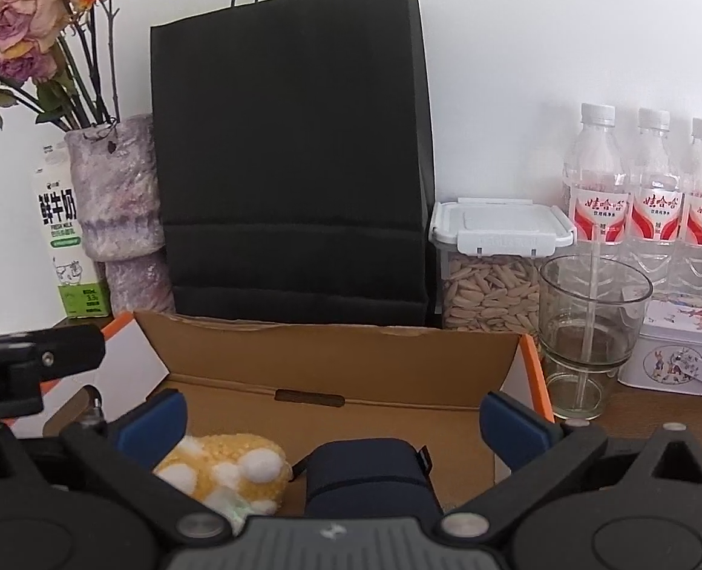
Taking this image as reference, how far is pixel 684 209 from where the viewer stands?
0.33 m

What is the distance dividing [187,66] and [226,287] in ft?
0.69

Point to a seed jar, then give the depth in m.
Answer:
(494, 268), 0.342 m

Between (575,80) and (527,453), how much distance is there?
1.293 ft

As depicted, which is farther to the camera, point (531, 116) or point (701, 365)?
point (531, 116)

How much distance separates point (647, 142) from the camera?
334mm

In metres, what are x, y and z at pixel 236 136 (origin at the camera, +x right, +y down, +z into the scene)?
(-0.097, -0.127, 0.362)

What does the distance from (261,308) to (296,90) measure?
199 millimetres

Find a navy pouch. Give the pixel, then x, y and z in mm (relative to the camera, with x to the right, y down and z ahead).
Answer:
(370,480), at (11, 99, 214)

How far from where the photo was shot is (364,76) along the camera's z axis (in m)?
0.31

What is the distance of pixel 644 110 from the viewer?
328mm

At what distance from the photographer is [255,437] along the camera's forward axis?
244mm

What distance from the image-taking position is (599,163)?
0.34 meters

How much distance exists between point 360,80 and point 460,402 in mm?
252

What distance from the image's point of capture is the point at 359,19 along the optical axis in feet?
0.95

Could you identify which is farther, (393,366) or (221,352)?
(221,352)

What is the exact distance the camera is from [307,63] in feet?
1.05

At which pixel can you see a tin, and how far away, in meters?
(679,353), 0.296 meters

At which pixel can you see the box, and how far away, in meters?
(334, 335), 0.324 meters

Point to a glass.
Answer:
(588, 335)

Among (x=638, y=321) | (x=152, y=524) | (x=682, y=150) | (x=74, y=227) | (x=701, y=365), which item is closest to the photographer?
(x=152, y=524)

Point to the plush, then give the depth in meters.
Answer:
[225, 471], 0.218 meters

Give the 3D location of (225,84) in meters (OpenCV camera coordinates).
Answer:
(-0.106, -0.172, 0.347)
